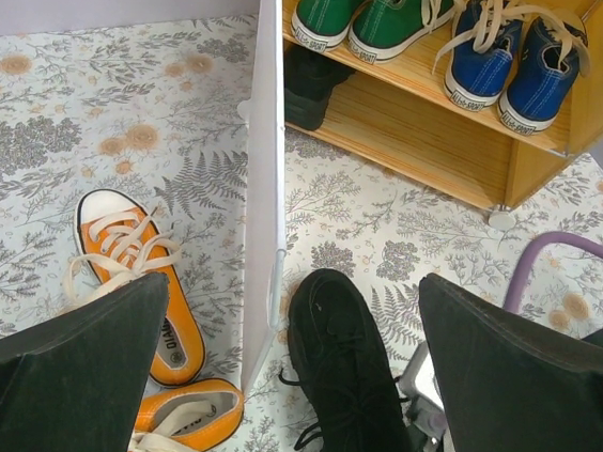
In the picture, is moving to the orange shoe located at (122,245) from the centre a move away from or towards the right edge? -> Away from.
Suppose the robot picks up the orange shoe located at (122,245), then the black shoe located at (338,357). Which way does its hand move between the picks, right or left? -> Right.
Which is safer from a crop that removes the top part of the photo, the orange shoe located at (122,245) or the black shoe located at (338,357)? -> The black shoe.
